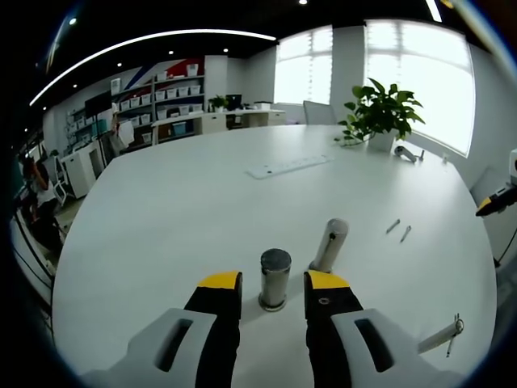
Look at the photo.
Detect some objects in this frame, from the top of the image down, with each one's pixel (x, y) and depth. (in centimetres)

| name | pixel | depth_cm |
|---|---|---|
| white storage bin | [191, 69] | 322.3 |
| white storage bin | [194, 90] | 360.1 |
| white storage bin | [182, 91] | 345.5 |
| white storage bin | [171, 93] | 329.8 |
| white storage bin | [160, 95] | 316.4 |
| green potted plant | [219, 103] | 260.9 |
| white storage bin | [184, 110] | 376.7 |
| white office chair | [315, 113] | 123.3 |
| green potted plant | [379, 115] | 59.5 |
| metal cylindrical pin | [337, 229] | 12.9 |
| metal cylindrical pin | [275, 263] | 10.1 |

